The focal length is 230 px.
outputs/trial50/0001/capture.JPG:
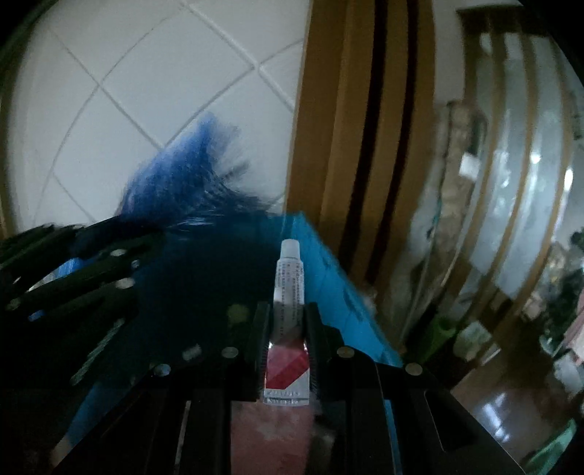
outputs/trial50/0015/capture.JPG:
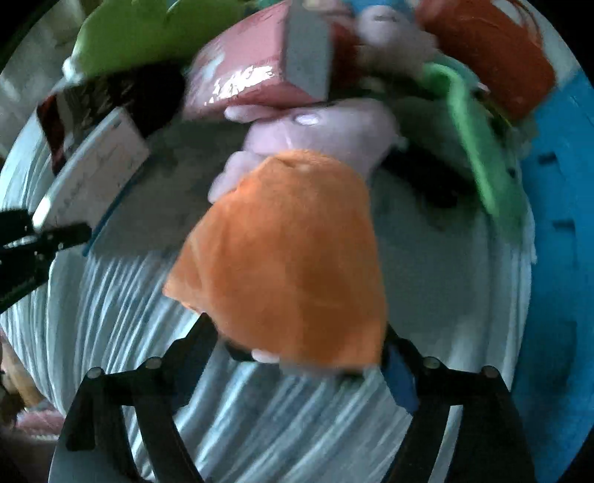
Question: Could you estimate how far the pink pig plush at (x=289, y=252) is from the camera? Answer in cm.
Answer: around 9.2 centimetres

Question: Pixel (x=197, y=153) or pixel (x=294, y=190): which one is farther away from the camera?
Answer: pixel (x=197, y=153)

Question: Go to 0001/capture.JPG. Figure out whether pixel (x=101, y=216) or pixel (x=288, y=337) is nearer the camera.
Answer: pixel (x=288, y=337)

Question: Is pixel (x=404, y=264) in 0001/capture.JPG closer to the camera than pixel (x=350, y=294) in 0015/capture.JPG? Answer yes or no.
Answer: no

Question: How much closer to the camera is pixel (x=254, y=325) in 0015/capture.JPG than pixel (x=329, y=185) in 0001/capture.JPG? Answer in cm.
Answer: 58.0 centimetres

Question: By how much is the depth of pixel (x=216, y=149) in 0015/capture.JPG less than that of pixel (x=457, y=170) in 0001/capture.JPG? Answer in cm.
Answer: 50.3 centimetres

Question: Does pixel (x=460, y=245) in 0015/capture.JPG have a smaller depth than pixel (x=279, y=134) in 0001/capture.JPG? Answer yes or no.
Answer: yes

